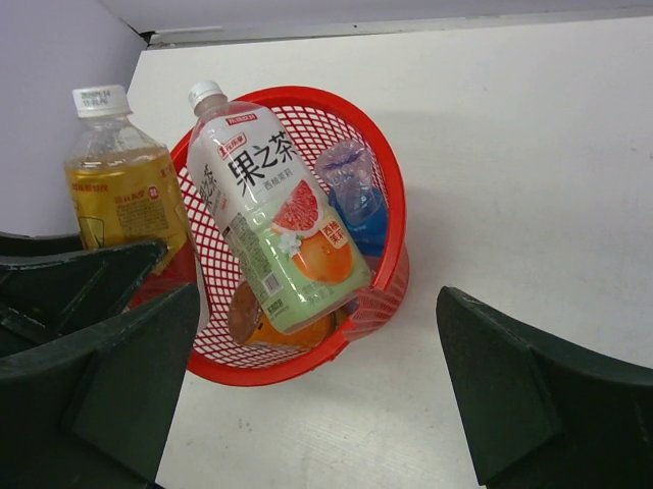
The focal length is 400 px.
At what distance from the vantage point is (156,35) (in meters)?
0.796

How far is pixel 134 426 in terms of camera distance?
9.8 cm

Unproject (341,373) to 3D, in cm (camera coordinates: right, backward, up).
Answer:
(2.1, -49.1, -15.9)

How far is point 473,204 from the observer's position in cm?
47.7

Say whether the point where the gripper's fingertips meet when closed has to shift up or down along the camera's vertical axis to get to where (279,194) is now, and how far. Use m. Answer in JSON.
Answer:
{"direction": "up", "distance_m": 0.056}

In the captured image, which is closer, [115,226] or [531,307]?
[115,226]

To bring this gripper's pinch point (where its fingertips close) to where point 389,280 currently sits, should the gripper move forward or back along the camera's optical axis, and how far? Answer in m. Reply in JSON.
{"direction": "forward", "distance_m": 0.141}

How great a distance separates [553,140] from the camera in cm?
45.9

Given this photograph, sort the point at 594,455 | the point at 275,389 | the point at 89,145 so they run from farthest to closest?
the point at 275,389 > the point at 89,145 > the point at 594,455

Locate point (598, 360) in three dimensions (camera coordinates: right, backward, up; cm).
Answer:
(5.6, -8.1, -2.4)

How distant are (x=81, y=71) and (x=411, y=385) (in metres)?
0.792

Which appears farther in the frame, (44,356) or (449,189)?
(449,189)

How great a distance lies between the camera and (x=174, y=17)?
725mm

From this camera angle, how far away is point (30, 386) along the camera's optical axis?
0.207 feet

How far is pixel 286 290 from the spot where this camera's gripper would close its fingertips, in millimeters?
151

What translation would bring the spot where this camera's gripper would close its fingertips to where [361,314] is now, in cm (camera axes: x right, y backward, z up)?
(3.1, -14.9, -3.4)

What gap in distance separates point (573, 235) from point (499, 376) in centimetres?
40.3

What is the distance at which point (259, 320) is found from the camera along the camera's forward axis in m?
0.356

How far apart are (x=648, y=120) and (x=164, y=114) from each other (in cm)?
71.1

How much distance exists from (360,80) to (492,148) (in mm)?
215

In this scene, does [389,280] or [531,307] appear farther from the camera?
[531,307]

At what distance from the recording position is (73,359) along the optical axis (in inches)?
3.04

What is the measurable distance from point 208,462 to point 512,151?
21.83 inches

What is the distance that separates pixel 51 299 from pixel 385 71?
1.626 feet

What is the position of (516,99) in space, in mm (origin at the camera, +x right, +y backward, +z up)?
(235, -487, 176)

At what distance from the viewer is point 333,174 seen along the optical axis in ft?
1.062

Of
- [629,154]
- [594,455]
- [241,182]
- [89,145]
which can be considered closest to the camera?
[594,455]
